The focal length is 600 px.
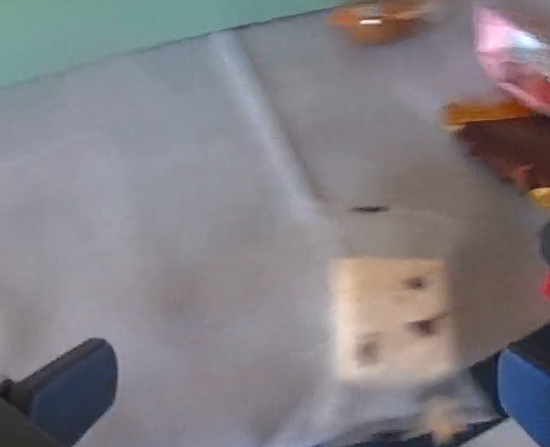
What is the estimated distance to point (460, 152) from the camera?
0.723ft

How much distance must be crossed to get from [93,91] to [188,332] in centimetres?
10.0

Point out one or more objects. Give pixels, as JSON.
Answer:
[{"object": "clear-wrapped white cookie", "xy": [392, 319]}]

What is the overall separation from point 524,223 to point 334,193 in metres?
0.07

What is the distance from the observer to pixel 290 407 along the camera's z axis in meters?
0.17

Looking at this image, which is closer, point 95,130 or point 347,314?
point 347,314

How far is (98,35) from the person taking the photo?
0.21 m

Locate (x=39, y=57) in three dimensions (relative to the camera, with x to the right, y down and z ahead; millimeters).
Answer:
(-88, -61, 206)

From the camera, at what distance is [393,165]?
215 millimetres

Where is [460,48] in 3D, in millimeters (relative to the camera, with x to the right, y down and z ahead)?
(81, -76, 246)

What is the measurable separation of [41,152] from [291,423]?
0.412ft

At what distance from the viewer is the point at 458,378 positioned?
0.18m

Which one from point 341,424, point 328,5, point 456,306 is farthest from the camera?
point 328,5

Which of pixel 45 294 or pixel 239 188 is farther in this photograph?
pixel 239 188

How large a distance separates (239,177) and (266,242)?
0.086 feet

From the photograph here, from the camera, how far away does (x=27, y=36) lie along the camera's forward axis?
7.64 inches

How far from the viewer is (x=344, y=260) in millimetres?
193

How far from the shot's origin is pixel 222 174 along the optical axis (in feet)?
0.68
